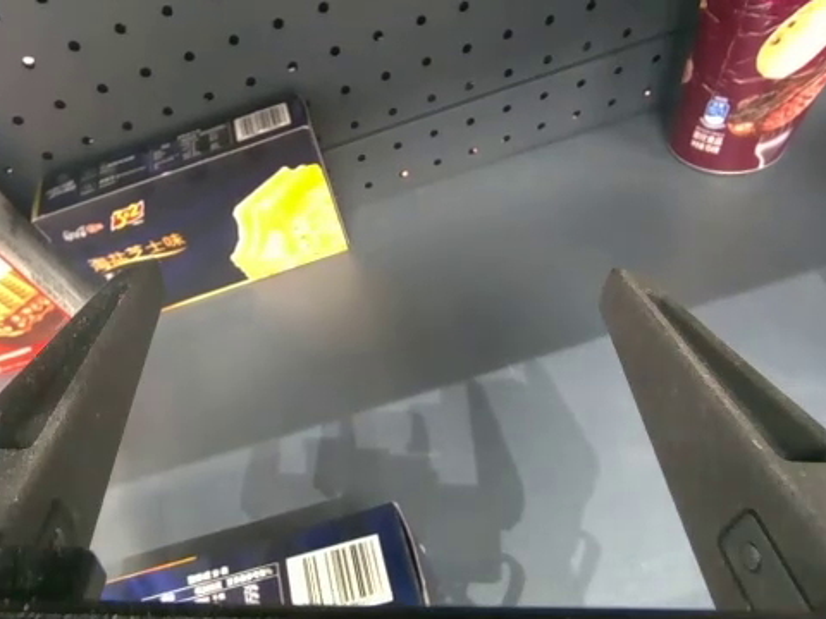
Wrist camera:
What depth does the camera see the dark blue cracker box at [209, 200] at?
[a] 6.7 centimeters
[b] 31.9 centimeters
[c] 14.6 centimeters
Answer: b
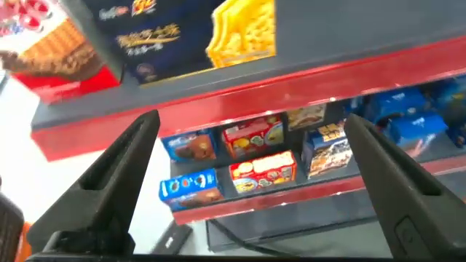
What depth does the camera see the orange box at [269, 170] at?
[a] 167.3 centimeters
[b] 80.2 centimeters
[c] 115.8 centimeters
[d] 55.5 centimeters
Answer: d
